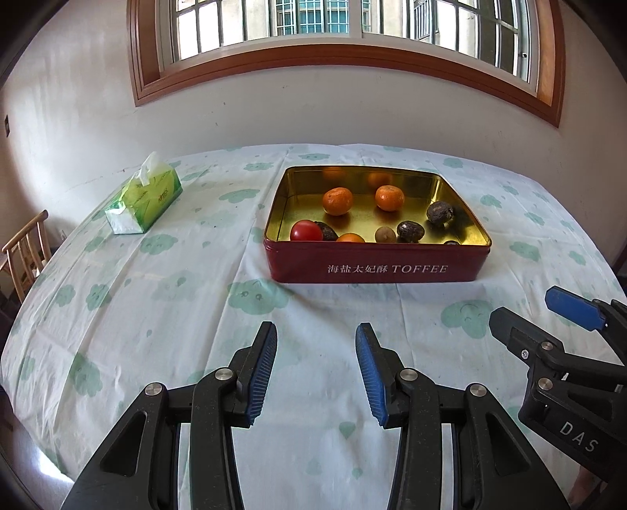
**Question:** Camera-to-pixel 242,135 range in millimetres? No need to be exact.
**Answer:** 659 millimeters

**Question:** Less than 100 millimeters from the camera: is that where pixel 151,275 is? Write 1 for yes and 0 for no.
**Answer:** 0

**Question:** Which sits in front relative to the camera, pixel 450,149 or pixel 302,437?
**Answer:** pixel 302,437

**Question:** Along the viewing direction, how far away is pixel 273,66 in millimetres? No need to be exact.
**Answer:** 498 millimeters

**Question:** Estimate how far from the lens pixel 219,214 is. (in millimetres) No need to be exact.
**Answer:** 338 millimeters

